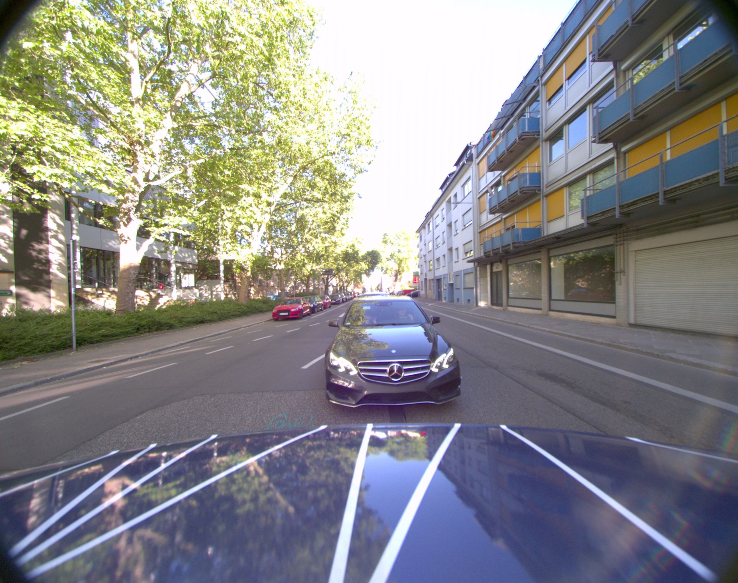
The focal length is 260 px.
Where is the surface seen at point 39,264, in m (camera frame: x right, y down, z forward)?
(-16.64, -1.48, 13.02)

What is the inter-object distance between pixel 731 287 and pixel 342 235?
98.5 ft

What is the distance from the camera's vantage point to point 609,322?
31.6 feet

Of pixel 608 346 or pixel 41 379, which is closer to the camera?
pixel 41 379

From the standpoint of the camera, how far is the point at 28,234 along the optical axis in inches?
498

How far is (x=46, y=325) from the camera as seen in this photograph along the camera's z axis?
312 inches

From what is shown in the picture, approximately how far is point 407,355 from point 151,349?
30.4ft

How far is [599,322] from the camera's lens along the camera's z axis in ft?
32.9

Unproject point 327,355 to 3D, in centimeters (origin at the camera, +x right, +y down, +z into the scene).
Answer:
(-63, 89, 378)

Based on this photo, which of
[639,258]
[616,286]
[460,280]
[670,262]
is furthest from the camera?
[460,280]

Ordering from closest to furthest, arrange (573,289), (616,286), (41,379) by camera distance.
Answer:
(41,379) < (616,286) < (573,289)

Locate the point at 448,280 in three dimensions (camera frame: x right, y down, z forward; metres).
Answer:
(9.09, -1.65, 30.03)

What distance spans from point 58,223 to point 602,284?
105 ft

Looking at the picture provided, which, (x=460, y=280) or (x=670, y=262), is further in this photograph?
(x=460, y=280)

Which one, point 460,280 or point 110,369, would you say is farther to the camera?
point 460,280

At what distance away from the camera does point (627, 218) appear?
764 cm

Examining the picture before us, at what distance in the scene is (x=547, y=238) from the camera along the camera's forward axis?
11.4 meters

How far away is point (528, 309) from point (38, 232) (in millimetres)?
26018

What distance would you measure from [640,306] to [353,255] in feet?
101

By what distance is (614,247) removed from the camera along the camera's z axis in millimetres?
9401

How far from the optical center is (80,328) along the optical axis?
27.1 feet

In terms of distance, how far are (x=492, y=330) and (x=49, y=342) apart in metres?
14.4

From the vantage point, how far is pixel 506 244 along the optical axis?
45.9ft
